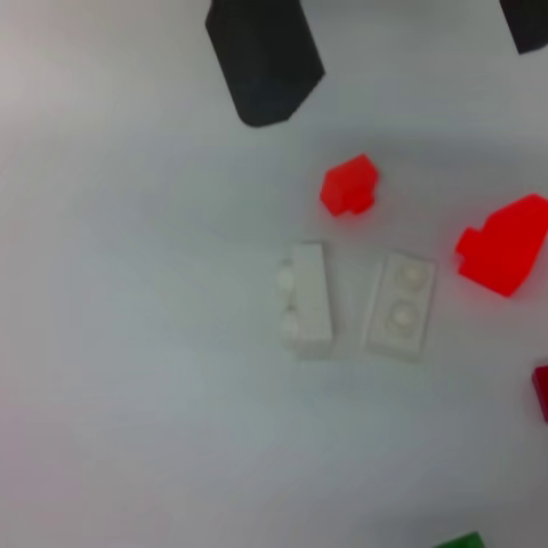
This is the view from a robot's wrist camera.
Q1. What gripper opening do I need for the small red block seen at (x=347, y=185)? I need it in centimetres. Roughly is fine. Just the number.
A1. 2

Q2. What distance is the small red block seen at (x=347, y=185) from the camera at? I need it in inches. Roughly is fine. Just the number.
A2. 9

